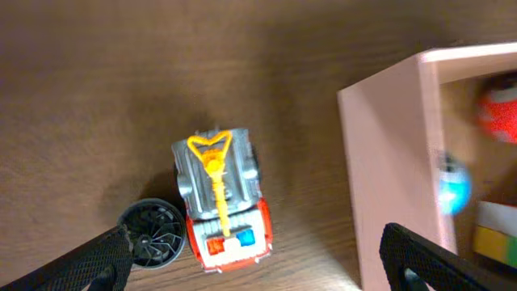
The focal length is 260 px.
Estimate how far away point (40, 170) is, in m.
0.21
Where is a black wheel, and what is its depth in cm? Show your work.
Position in the image: (153, 221)
Edge pixels: (142, 199), (167, 263)
Apparent size = √((167 − 142)² + (263 − 199)²) = 69 px
True size ≈ 5.1 cm
Distance = focal length × true size ÷ apparent size = 260 × 5.1 ÷ 69 = 19.2 cm
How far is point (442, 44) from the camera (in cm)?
25.5
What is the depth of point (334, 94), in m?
0.24
